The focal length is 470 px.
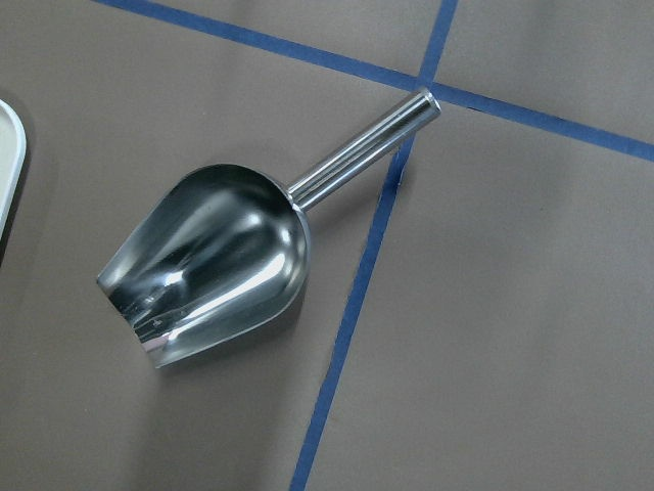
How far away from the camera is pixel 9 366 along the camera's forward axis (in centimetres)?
32.5

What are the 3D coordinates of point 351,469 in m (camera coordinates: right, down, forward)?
(0.015, 0.148, 0.311)

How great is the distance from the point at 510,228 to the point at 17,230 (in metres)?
0.329

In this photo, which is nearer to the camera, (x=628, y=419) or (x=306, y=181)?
(x=306, y=181)

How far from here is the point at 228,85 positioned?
0.311 m

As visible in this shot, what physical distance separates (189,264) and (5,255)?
140 mm

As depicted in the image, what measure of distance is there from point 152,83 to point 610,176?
0.302m

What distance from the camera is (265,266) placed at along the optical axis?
0.953ft

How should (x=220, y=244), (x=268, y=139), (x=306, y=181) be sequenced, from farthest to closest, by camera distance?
(x=268, y=139) → (x=220, y=244) → (x=306, y=181)

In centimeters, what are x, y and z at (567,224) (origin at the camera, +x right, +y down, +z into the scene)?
(15.2, -1.2, 29.9)

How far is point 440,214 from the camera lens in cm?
30.4

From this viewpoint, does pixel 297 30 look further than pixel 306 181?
Yes

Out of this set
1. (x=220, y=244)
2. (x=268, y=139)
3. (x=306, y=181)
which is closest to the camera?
(x=306, y=181)

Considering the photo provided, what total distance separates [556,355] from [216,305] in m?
0.218

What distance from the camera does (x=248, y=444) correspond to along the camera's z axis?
315 mm

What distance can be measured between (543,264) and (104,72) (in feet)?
1.031

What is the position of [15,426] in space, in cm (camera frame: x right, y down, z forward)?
(-21.6, 12.6, 32.5)

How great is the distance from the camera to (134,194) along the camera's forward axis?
31.7cm

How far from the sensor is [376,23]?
12.00 inches

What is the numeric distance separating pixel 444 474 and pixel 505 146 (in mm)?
215

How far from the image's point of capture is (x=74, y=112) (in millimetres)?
318

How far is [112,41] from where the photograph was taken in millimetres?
316

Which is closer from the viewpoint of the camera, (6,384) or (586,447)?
(586,447)
